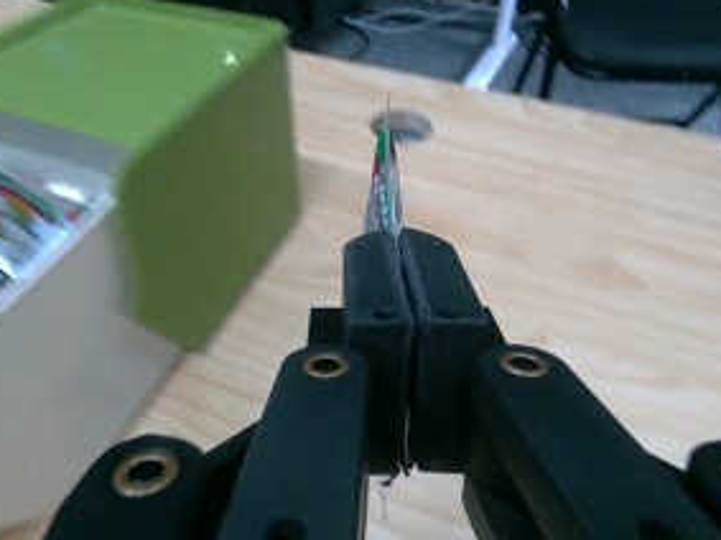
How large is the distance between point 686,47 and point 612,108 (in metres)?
0.676

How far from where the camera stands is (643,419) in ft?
0.888

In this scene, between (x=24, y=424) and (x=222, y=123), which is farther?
(x=222, y=123)

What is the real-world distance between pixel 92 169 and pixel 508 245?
240mm

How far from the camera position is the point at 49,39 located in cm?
27.2

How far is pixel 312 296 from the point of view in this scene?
0.319 m

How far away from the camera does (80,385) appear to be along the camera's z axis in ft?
0.704

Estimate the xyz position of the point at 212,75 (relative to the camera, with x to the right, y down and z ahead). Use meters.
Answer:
(-0.065, -0.086, 0.239)

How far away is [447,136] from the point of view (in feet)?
1.425

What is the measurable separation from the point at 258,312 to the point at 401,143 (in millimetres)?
190

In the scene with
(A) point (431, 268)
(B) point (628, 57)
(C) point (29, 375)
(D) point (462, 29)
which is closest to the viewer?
(A) point (431, 268)

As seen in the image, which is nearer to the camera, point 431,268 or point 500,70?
point 431,268

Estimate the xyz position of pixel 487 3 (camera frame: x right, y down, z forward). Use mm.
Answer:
(460, -967, 1994)

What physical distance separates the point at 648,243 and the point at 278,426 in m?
0.349

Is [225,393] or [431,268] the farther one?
[225,393]

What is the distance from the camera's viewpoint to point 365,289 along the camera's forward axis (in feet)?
0.298

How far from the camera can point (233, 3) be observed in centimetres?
142.6

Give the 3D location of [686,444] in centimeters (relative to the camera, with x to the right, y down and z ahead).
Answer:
(15.0, 8.0, 26.2)

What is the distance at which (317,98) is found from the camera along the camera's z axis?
473mm

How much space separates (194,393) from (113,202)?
11.4 cm

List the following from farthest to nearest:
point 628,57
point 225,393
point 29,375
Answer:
point 628,57 → point 225,393 → point 29,375

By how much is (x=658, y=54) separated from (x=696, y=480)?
1.036 m

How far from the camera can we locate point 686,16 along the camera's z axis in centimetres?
99.7
